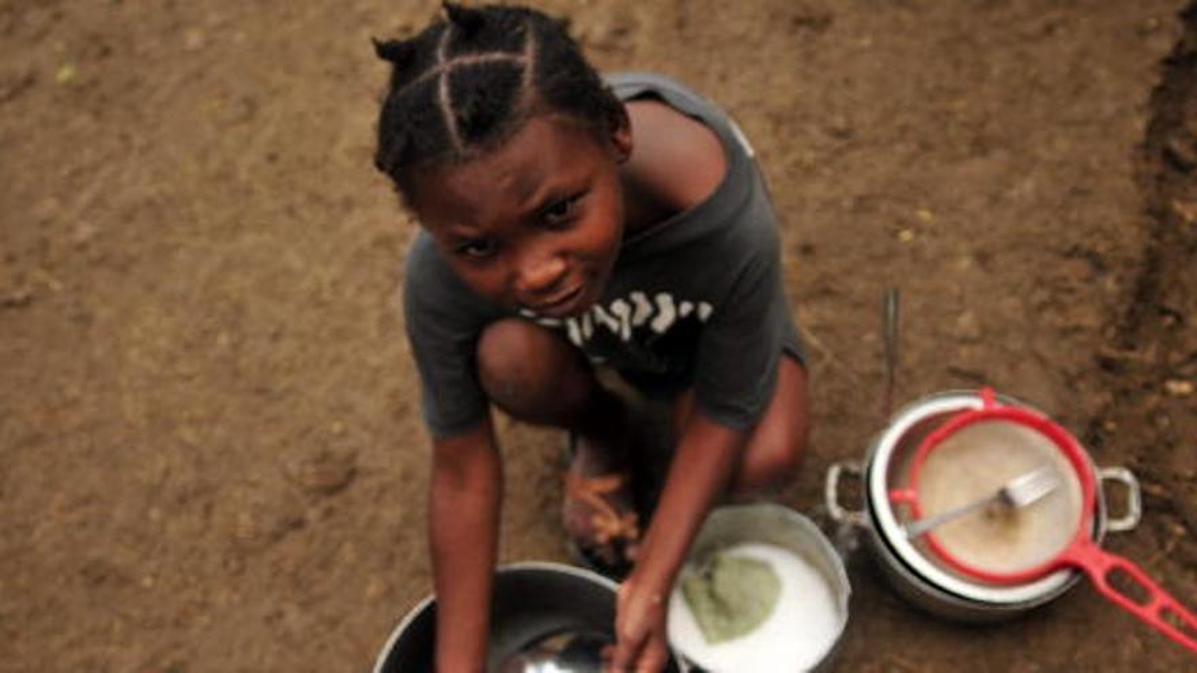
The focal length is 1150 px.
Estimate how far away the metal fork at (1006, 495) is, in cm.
149.0
